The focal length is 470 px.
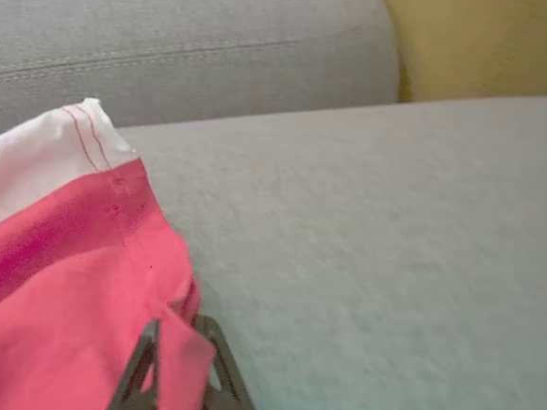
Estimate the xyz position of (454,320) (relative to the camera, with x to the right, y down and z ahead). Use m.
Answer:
(0.057, 0.037, 0.158)

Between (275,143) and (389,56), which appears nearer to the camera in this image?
(275,143)

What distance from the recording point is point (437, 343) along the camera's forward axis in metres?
0.150

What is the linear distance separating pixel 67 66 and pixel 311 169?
0.728 feet

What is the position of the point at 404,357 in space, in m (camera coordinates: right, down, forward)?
(0.039, 0.046, 0.145)

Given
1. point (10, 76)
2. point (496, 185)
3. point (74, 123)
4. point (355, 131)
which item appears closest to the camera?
point (74, 123)

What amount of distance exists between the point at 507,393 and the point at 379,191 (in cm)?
8.9

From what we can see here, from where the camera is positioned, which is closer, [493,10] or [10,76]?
[10,76]

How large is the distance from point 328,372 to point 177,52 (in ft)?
0.932

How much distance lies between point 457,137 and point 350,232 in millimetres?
94

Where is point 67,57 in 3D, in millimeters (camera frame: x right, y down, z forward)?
(-147, -106, 336)

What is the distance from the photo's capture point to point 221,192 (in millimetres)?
193

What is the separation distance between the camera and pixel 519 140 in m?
0.249

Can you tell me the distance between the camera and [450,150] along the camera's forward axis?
23.5 centimetres

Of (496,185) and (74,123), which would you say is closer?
(74,123)

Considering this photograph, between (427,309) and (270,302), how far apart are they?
0.166 ft

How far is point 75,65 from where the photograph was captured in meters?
0.337

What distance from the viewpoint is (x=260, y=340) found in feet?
0.465

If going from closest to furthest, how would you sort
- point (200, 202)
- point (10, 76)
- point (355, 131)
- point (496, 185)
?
point (200, 202) < point (496, 185) < point (355, 131) < point (10, 76)

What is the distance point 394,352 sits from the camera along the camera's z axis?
14.6cm

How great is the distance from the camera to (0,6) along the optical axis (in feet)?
1.119

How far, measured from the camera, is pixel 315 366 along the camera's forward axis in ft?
0.453

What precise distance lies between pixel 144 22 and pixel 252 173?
0.209m
